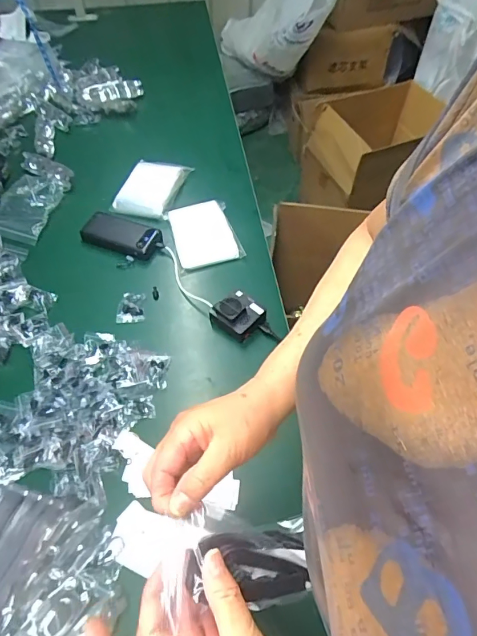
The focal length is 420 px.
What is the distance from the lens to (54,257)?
0.860 metres

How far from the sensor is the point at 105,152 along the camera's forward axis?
1249 mm

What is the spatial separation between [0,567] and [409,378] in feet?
1.893

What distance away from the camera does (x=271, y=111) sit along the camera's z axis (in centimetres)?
267.8

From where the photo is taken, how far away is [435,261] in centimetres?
19.6

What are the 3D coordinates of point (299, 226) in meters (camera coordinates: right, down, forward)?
(0.168, -0.252, 1.174)

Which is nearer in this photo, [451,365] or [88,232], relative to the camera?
[451,365]

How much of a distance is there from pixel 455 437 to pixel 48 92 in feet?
4.543

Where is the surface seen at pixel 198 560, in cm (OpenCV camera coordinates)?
(-2.9, 17.9, 31.5)

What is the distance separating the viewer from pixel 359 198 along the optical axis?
66.29 inches

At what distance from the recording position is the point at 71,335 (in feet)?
2.407

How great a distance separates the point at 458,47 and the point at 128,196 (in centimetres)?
210.6

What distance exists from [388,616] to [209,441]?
190 mm

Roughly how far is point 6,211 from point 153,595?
871 millimetres

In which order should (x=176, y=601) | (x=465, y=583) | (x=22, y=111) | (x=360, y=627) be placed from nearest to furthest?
(x=465, y=583) < (x=360, y=627) < (x=176, y=601) < (x=22, y=111)

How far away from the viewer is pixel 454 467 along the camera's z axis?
0.548 ft

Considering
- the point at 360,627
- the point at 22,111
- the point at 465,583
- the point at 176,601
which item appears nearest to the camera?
the point at 465,583

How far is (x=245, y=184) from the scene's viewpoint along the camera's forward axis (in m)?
0.950

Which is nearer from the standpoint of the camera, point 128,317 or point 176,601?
point 176,601

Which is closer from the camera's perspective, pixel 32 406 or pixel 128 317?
pixel 32 406

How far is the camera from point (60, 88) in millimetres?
1214

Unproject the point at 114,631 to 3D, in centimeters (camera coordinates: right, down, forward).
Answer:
(-14.7, 37.1, 50.3)

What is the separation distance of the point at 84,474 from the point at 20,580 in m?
0.138
